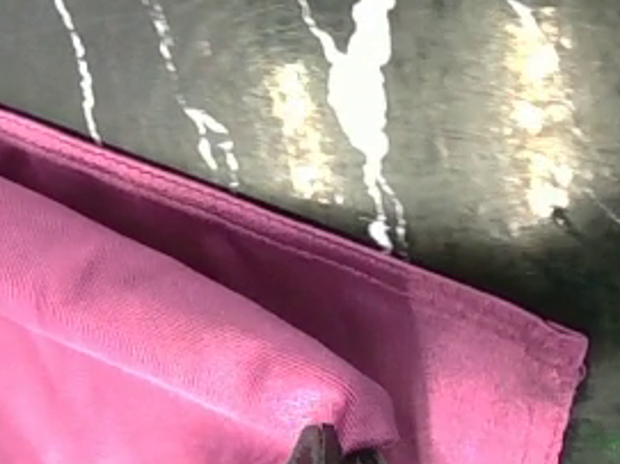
What's the distance to the point at x=21, y=321 from the camera position?
Options: 211 millimetres | 349 millimetres
Answer:
211 millimetres
How far are the point at x=49, y=168 and the point at x=273, y=312 from each other?
Options: 35 millimetres | 19 millimetres | 64 millimetres
Answer:
64 millimetres
How far is the point at x=408, y=147 from me, looking through this camera?
Options: 155 millimetres | 600 millimetres | 243 millimetres | 382 millimetres
Answer:
155 millimetres
Give me the range from the camera to the point at x=284, y=126.
Options: 168 millimetres | 354 millimetres
Answer:
168 millimetres
depth check: the point at x=227, y=380 beyond the point at x=49, y=168?
Options: Yes | No
Answer:
No
How far is it from the point at x=408, y=147 over to the point at x=227, y=380?
Options: 109 millimetres | 59 millimetres
Answer:
59 millimetres
In this image, is the point at x=145, y=110 over 80 millimetres away from the camera?
Options: No | Yes
Answer:
Yes
From this vantage point, how far off is the point at x=273, y=312?
Options: 34 millimetres | 187 millimetres | 60 millimetres | 106 millimetres
Answer:
187 millimetres
